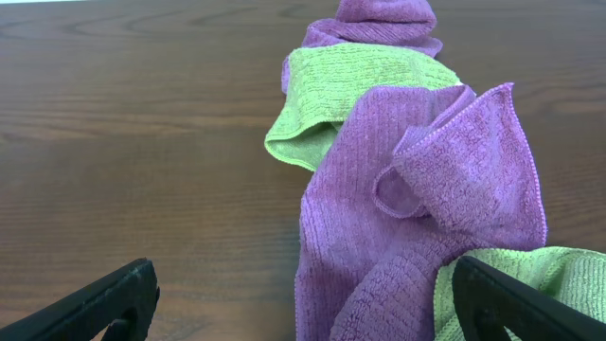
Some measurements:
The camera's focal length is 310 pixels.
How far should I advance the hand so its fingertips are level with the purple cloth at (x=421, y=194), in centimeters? 9.0 centimeters
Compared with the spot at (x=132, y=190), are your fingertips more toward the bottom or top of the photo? bottom
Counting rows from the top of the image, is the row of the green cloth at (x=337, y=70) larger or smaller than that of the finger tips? smaller
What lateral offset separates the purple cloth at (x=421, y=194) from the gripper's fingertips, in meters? right by 0.073 meters
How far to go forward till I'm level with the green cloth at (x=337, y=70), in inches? 8.0 inches
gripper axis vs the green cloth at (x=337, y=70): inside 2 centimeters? no
